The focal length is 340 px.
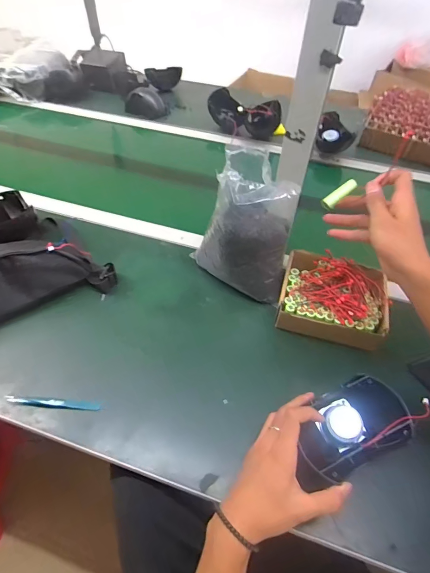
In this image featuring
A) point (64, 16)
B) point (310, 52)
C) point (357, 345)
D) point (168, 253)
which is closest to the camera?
point (310, 52)

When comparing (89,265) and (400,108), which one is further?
(400,108)

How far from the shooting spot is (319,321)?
0.514 metres

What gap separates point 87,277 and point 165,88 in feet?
2.975

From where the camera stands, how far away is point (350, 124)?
1.101 meters

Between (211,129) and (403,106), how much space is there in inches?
24.07

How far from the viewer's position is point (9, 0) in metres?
1.310

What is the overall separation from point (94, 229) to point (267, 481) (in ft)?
1.804

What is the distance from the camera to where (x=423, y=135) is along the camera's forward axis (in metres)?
0.932

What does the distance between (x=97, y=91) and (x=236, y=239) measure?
3.145 ft

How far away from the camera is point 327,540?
384 mm

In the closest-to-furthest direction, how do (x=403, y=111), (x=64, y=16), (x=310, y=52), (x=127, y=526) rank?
(x=310, y=52) < (x=127, y=526) < (x=403, y=111) < (x=64, y=16)

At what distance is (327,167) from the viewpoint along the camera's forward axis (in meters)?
0.954

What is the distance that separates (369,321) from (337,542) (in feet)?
0.931

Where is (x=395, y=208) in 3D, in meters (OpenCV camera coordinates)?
(0.224, -0.096, 0.422)

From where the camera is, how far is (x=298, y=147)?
18.81 inches

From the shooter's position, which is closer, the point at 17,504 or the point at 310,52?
the point at 310,52

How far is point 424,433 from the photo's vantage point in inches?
17.78

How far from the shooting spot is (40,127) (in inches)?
45.59

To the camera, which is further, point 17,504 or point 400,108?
point 400,108

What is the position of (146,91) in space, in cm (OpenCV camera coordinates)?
(-21.1, -59.8, 104.1)

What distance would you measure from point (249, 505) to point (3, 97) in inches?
52.15

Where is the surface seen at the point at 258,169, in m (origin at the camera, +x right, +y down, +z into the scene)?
(0.068, -0.182, 0.529)
